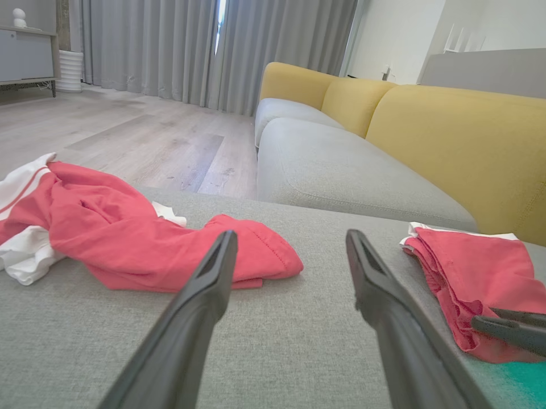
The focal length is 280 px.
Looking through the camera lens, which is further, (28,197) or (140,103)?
(140,103)

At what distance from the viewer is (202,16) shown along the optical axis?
3173mm

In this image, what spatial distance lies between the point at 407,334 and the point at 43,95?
320.0 centimetres

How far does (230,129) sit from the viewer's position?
2.647 meters

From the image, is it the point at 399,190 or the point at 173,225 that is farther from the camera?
the point at 399,190

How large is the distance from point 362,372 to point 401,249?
0.210 meters

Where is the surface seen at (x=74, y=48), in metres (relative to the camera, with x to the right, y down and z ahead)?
(-2.007, -1.580, 2.899)

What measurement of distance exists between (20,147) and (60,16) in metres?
1.985

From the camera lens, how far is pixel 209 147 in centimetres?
196.0

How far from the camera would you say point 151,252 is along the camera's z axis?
0.220m

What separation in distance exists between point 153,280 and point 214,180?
1.262 meters

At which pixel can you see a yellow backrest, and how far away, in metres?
(494, 148), 0.752 metres

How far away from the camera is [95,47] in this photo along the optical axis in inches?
126.80

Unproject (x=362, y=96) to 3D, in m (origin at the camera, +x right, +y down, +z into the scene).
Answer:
(0.576, -0.696, 1.788)

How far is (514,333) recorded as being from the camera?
0.189m

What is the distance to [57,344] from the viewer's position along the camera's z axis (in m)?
0.176

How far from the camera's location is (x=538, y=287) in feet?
0.812

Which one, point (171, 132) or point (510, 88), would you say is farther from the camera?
point (171, 132)
